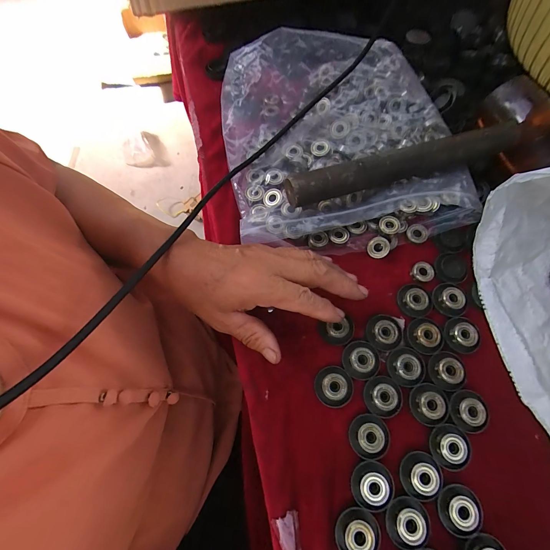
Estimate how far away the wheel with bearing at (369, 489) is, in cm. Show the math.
Endpoints: (372, 461), (372, 511)
Real span ≈ 3.9 cm
Apparent span = 511 − 461 = 50 px
Focal length ≈ 280 px
Distance from the camera = focal length × real span / apparent span = 280 × 3.9 / 50 = 21.8 cm
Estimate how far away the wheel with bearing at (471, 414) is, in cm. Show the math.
Endpoints: (468, 390), (468, 433)
Real span ≈ 3.6 cm
Apparent span = 433 − 390 = 43 px
Distance from the camera = focal length × real span / apparent span = 280 × 3.6 / 43 = 23.4 cm
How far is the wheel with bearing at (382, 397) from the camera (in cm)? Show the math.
Endpoints: (383, 376), (383, 418)
Real span ≈ 3.6 cm
Apparent span = 418 − 376 = 42 px
Distance from the camera = focal length × real span / apparent span = 280 × 3.6 / 42 = 24.0 cm
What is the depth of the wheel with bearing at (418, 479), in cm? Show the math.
Endpoints: (421, 451), (421, 501)
Real span ≈ 3.9 cm
Apparent span = 501 − 451 = 50 px
Distance from the camera = focal length × real span / apparent span = 280 × 3.9 / 50 = 21.8 cm
